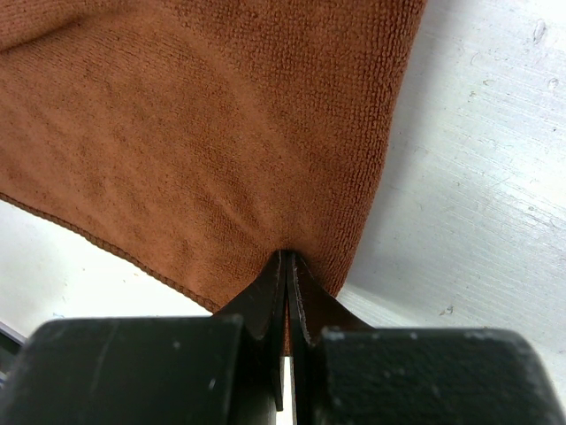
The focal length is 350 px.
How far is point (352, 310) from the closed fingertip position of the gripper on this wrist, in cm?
3.7

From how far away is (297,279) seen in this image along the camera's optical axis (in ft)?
0.355

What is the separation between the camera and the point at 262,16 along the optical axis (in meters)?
0.101

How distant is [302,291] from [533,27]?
89mm

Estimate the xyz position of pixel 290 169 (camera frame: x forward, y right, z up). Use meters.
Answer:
(0.123, 0.000, 0.017)

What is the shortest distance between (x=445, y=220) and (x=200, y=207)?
0.097m

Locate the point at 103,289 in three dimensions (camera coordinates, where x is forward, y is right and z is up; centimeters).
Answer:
(23.4, -12.7, -4.8)

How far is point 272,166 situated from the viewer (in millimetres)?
125

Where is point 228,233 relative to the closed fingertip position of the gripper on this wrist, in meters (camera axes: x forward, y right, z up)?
(0.001, -0.025, 0.011)

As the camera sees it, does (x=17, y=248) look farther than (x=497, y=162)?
Yes

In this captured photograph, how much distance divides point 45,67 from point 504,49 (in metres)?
0.170

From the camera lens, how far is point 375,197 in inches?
4.88

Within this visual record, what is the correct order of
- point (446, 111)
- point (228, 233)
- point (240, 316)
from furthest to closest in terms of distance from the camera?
point (228, 233)
point (446, 111)
point (240, 316)

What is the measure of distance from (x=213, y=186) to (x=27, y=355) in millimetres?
111

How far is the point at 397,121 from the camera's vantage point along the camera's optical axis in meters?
0.109

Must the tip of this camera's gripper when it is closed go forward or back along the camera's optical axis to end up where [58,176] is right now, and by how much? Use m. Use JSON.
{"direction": "forward", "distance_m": 0.027}

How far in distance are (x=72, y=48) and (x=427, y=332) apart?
16.3cm

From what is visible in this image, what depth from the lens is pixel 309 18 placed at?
97mm

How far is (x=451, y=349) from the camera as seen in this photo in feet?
0.105

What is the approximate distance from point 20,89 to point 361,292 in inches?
6.99

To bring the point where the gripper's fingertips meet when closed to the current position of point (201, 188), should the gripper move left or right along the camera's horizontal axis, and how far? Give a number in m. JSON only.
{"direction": "left", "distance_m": 0.035}

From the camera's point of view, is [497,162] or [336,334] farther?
[497,162]

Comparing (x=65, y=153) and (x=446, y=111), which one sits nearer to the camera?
(x=446, y=111)

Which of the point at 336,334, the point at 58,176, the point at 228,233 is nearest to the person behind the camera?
the point at 336,334

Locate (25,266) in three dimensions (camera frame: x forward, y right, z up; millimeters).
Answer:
(266, -205, -38)

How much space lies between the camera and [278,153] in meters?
0.122

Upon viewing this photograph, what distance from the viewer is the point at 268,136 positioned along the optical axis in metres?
0.120
